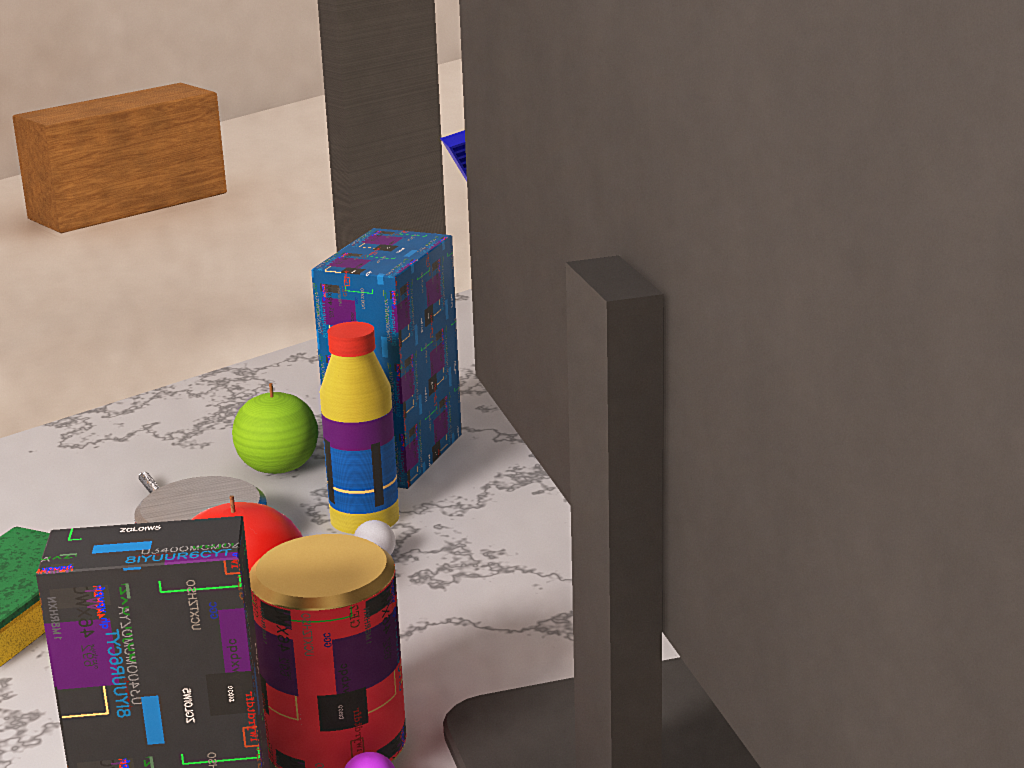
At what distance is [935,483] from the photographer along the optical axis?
492mm

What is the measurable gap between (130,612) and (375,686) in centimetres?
14.8

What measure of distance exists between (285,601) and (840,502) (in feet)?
1.12

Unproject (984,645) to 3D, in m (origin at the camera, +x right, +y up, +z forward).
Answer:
(0.136, -0.075, 0.478)

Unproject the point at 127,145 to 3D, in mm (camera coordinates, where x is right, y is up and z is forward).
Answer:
(-890, 552, 3839)

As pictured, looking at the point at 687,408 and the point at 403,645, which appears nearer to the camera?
the point at 687,408

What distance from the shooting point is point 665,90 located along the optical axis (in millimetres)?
662

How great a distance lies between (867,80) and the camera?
19.64 inches

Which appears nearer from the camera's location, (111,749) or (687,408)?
(687,408)

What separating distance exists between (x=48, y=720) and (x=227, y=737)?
0.620 feet

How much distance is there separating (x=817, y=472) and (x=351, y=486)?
1.837 feet

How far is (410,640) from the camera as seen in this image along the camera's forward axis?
978mm

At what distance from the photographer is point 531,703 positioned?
2.937ft

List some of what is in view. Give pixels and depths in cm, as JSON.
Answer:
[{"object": "box", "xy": [405, 332], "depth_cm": 112.8}, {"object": "can", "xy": [328, 651], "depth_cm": 81.6}]

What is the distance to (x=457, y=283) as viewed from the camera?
11.108 ft

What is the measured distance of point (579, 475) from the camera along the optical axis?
76.1 centimetres

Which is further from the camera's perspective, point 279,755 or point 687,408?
point 279,755

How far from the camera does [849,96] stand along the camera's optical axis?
511 millimetres
